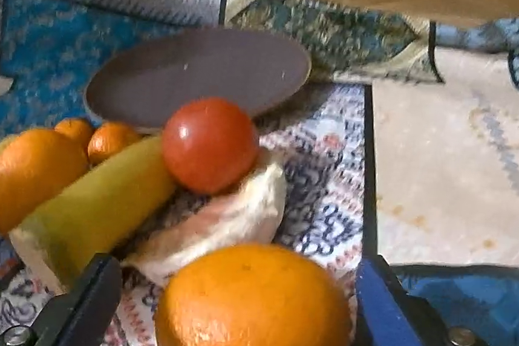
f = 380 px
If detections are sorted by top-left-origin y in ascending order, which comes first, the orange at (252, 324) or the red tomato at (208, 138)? the red tomato
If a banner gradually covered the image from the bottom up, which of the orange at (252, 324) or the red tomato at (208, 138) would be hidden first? the orange
